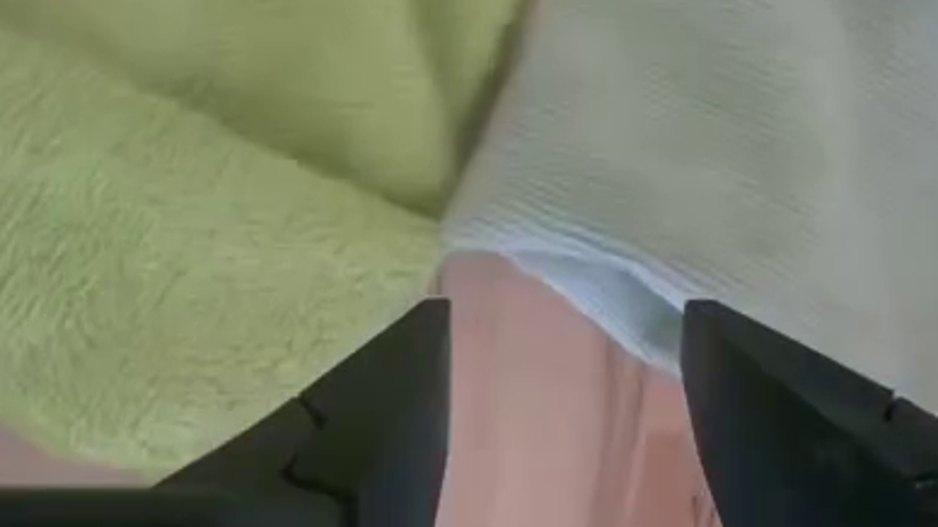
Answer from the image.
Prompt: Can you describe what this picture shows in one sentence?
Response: A close-up from a gripper camera shows two dark gripper fingers above a pinkish wooden-looking surface, with a fuzzy lime-green cloth on the left and a pale grey cloth on the right.

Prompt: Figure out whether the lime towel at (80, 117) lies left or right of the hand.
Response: left

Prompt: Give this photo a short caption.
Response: Gripper over two cloths

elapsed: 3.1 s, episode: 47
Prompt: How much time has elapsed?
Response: 3.1 s

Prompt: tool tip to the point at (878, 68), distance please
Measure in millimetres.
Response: approx. 137mm

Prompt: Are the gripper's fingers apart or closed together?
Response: The gripper's fingers are apart.

